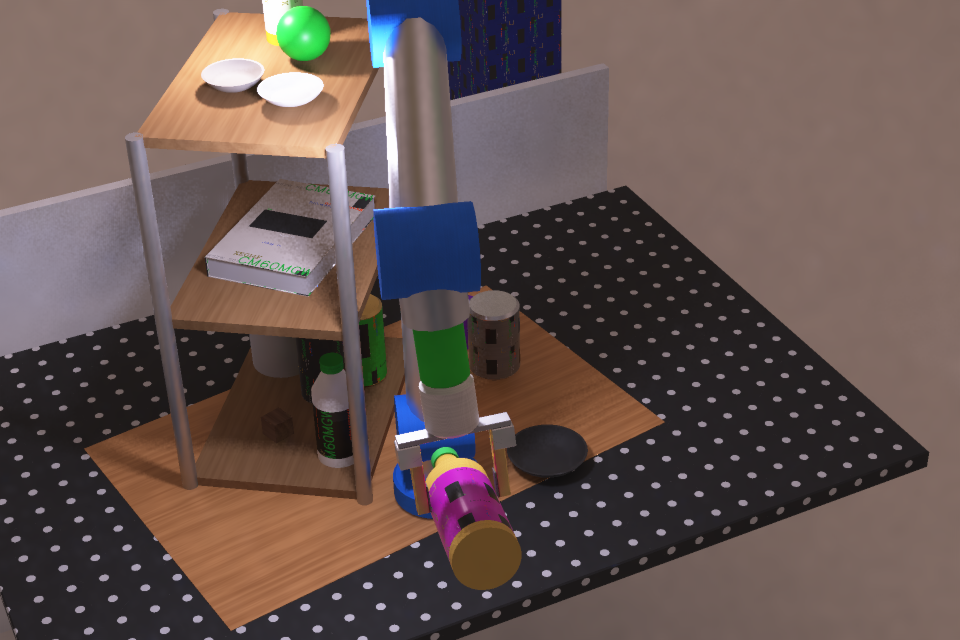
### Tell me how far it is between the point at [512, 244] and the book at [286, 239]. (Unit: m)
Roughly 0.62 meters.

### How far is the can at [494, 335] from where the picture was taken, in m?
Roughly 2.32 meters.

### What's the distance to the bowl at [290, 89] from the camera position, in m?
Roughly 1.98 meters.

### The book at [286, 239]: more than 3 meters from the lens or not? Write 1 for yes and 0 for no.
0

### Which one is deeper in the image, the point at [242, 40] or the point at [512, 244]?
The point at [512, 244].

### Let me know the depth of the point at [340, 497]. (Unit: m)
Roughly 2.17 meters.

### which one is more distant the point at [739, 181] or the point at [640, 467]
The point at [739, 181].

